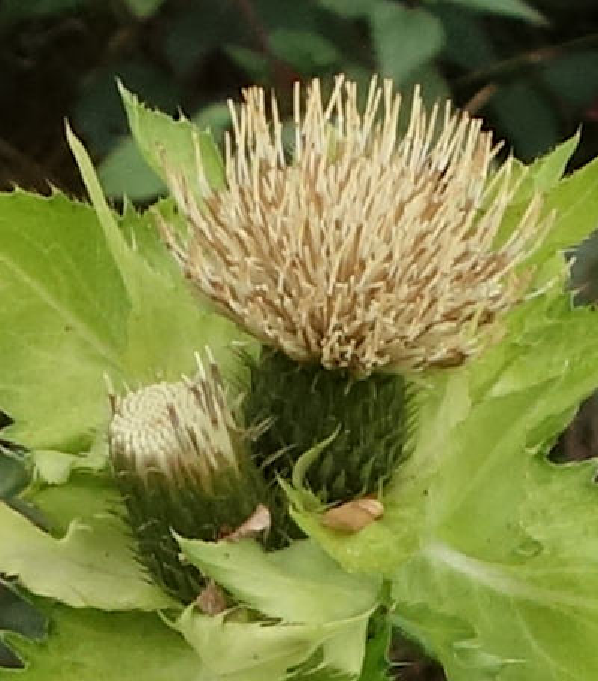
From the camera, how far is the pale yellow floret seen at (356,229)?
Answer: Maybe 23.8 cm.
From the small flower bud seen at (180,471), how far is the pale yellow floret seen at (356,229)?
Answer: Somewhere around 2.8 cm.
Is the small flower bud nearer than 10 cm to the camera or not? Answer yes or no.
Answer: No.
